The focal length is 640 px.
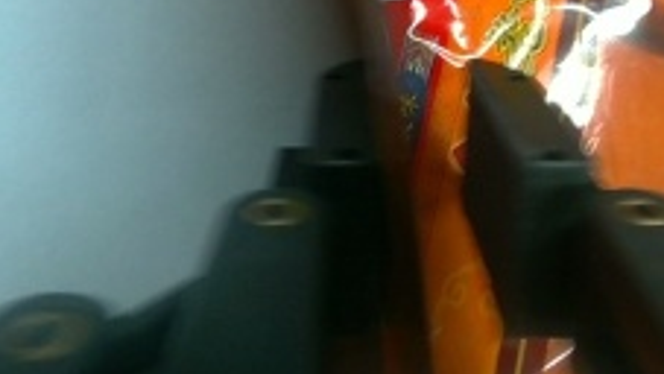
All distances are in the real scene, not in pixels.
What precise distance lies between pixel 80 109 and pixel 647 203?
81 millimetres

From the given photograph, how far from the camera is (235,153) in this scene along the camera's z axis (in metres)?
0.106

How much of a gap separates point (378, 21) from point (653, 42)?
2.38 inches

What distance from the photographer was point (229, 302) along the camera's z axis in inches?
2.52

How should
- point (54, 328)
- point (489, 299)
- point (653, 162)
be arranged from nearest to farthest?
point (54, 328), point (489, 299), point (653, 162)

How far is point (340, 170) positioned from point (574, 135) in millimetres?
31

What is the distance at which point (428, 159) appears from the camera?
0.094 meters

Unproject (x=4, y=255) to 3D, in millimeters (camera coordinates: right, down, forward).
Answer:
(-45, 9, 93)

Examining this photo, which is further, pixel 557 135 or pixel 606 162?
pixel 606 162

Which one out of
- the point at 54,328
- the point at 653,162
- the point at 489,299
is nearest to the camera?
the point at 54,328

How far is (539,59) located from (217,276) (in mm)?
72

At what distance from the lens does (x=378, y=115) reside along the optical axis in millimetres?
94

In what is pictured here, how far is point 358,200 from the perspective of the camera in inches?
3.23

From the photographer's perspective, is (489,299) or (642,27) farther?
(642,27)

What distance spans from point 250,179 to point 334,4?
3.3cm

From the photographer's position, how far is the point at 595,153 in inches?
4.13

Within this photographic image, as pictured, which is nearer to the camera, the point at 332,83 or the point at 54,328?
the point at 54,328

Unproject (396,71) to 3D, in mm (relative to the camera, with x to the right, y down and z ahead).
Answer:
(10, -18, 95)

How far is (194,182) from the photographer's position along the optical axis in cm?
10.3

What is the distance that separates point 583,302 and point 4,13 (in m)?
0.091

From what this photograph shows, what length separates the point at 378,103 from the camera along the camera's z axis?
0.096 meters

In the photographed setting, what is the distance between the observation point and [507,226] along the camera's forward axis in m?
0.079

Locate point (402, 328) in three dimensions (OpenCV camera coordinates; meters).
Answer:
(0.010, 0.020, 0.091)
